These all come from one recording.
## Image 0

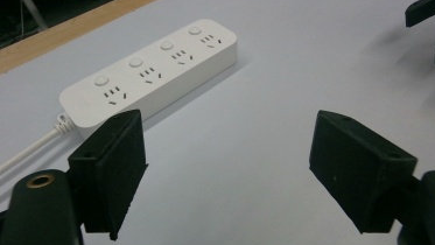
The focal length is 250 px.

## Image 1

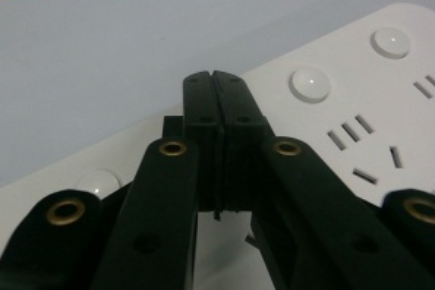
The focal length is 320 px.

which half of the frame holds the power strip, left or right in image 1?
right
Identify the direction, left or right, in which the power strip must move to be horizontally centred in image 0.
right
